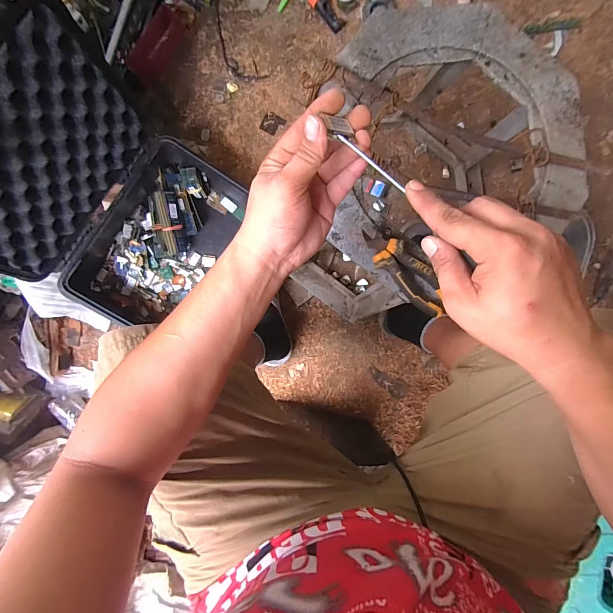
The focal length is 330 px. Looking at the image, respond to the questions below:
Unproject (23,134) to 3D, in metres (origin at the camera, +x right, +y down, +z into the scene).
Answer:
(-0.402, -0.245, 0.477)

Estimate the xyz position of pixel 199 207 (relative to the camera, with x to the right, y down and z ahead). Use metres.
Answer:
(-0.240, -0.222, 0.748)

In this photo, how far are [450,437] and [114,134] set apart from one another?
0.711 metres

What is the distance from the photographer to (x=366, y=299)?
2.144 feet

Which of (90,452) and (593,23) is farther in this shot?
(593,23)

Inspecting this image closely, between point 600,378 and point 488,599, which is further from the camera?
point 488,599

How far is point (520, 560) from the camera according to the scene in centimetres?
33.0

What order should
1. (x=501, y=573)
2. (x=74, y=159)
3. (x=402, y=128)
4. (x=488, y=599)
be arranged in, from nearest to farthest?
(x=488, y=599) → (x=501, y=573) → (x=74, y=159) → (x=402, y=128)

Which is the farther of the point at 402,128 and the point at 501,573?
the point at 402,128

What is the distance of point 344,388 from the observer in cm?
83.0

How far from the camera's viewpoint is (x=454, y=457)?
1.219 ft

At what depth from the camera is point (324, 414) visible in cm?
83.2

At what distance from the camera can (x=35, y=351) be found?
0.716m

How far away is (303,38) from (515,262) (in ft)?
2.807

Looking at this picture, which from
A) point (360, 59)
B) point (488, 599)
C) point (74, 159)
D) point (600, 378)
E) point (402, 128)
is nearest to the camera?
point (600, 378)

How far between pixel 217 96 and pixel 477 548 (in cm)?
93.5

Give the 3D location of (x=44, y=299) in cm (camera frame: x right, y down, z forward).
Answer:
(-50.1, -1.3, 64.7)

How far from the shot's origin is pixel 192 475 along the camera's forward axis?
334mm

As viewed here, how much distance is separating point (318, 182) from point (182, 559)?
0.402 m

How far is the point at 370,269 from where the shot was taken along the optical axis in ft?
1.491

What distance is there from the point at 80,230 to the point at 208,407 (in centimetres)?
53.2

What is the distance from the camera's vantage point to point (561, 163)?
0.451 m

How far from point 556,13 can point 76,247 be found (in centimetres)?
126.6
